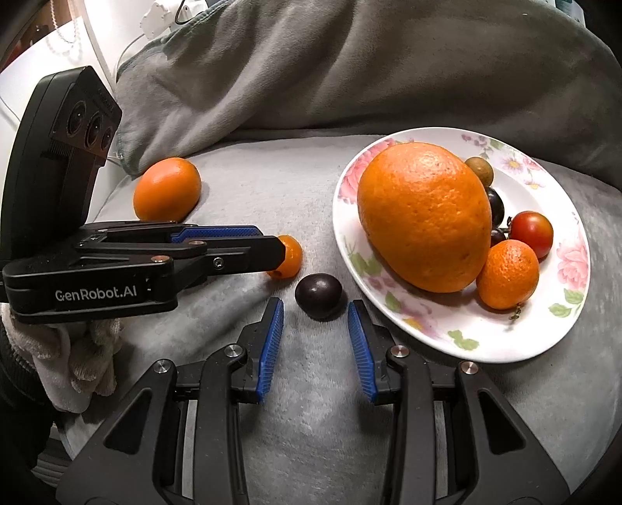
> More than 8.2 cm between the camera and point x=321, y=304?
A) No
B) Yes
B
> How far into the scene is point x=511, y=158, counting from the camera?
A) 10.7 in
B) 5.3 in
B
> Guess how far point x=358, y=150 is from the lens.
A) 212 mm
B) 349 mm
A
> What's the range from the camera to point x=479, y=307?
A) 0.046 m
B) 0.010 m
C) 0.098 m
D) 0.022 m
C
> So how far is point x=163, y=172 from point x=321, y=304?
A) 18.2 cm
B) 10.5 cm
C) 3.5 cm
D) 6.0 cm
A
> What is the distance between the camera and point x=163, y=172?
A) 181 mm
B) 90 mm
A
